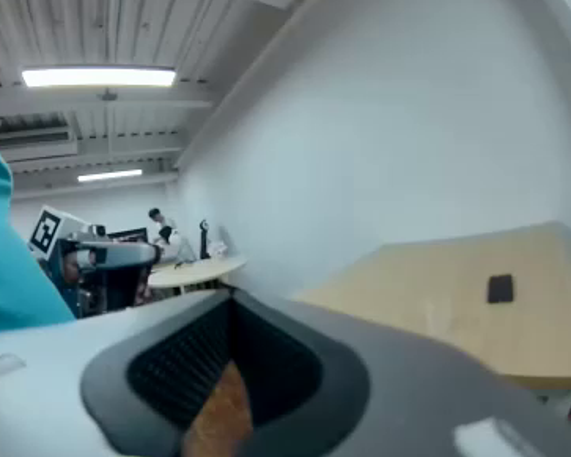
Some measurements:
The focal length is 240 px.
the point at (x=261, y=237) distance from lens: 8.7 ft
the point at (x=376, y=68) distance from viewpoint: 4.1 ft
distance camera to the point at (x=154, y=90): 6.8 ft
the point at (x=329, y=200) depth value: 6.0 ft
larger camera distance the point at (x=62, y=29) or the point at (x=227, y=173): the point at (x=227, y=173)
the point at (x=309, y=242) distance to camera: 6.9 ft
